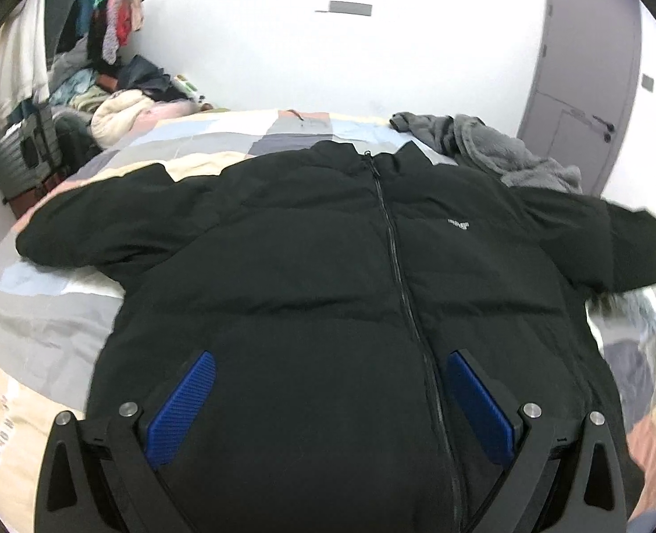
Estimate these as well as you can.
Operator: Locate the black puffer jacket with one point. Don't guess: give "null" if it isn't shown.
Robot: 333,268
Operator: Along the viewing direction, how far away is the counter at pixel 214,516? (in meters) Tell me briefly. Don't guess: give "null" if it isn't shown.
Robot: null
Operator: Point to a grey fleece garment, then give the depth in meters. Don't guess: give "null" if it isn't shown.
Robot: 502,152, 0.513 m
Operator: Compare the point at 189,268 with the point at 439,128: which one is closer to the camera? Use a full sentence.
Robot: The point at 189,268 and the point at 439,128 differ in depth, and the closer of them is the point at 189,268.
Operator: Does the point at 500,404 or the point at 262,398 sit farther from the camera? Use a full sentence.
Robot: Given the point at 500,404 and the point at 262,398, the farther one from the lens is the point at 262,398.
